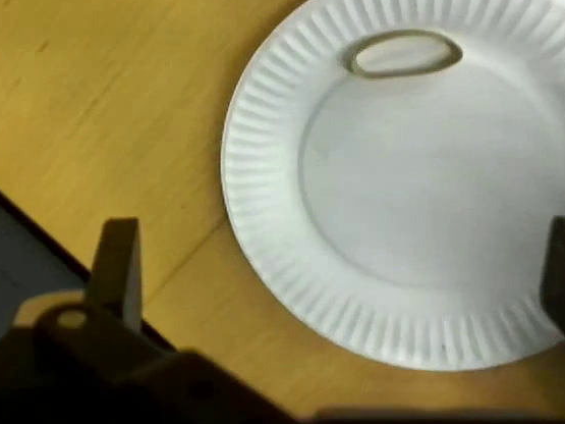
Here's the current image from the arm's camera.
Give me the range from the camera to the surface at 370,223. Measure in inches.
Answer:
17.4 inches
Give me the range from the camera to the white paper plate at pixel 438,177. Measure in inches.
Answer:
16.6 inches
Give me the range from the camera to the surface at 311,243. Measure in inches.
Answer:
17.7 inches
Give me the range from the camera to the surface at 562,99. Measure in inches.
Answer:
15.3 inches
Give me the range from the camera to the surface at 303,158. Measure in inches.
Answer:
17.0 inches
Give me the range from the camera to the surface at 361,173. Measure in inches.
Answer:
17.0 inches
